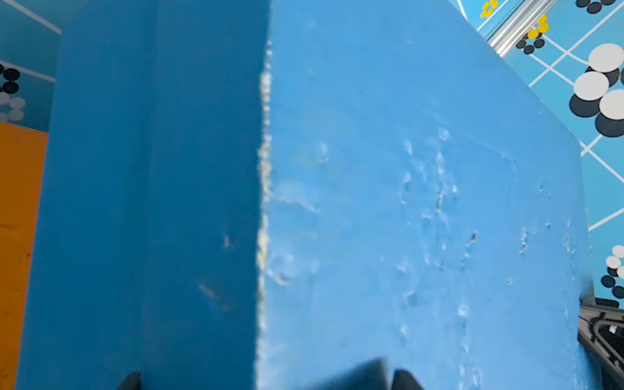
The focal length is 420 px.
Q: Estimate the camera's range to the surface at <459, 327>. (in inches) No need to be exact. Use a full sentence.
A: The surface at <459, 327> appears at a camera distance of 6 in.
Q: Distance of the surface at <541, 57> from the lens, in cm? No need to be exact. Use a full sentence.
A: In camera coordinates, the surface at <541, 57> has a depth of 79 cm.
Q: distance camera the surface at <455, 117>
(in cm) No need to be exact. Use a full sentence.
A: The z-distance from the camera to the surface at <455, 117> is 17 cm.
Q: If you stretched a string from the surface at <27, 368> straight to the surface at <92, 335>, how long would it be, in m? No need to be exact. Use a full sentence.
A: The surface at <27, 368> and the surface at <92, 335> are 0.03 m apart.
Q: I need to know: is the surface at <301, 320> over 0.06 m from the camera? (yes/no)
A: Yes.
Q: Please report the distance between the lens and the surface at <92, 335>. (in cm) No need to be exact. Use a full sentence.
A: The distance between the lens and the surface at <92, 335> is 11 cm.
